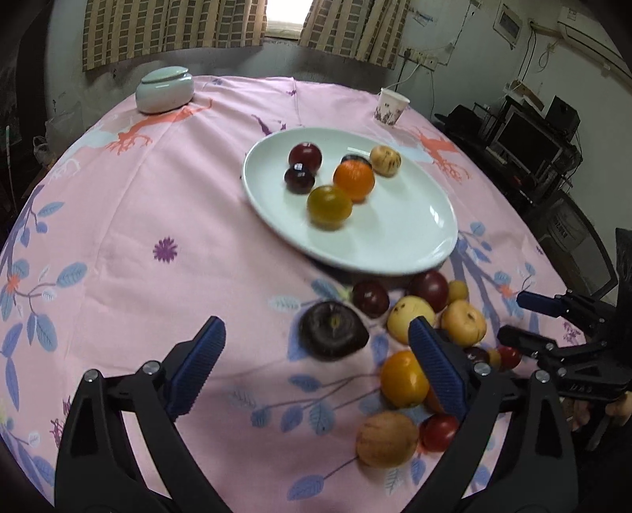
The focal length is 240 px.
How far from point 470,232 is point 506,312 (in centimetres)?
13.0

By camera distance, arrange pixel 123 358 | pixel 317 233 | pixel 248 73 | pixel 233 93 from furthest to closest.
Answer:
pixel 248 73 > pixel 233 93 > pixel 317 233 > pixel 123 358

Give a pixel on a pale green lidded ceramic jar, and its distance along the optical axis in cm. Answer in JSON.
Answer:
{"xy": [165, 89], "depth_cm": 33.1}

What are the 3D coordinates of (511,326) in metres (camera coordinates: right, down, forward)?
(0.151, 0.059, 0.135)

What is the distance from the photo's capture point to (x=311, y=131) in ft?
1.041

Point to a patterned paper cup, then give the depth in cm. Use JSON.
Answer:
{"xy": [391, 107], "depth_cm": 44.9}

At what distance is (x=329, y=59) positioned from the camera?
35.30 inches

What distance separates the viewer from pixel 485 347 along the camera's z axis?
191mm

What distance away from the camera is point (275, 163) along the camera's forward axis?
277 millimetres

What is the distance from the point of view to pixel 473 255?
27.6 cm

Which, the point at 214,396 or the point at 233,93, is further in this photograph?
the point at 233,93

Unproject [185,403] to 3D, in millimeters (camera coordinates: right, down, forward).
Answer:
(-47, 54, 65)

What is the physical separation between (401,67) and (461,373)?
1.395m

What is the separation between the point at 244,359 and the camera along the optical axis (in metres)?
0.150

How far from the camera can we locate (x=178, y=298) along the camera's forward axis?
6.46 inches

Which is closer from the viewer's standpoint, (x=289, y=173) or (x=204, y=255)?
(x=204, y=255)

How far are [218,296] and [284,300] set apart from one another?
5.2 centimetres

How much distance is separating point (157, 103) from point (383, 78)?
1109 millimetres

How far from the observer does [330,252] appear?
0.713 feet
